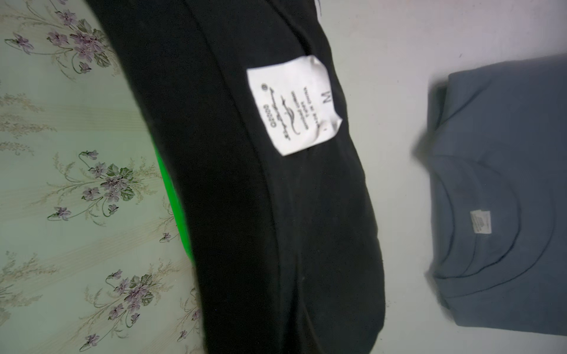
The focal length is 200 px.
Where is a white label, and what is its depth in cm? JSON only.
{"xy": [479, 216], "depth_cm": 23.8}
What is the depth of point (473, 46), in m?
0.23
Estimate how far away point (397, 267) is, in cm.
29.6
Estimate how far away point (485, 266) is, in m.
0.24
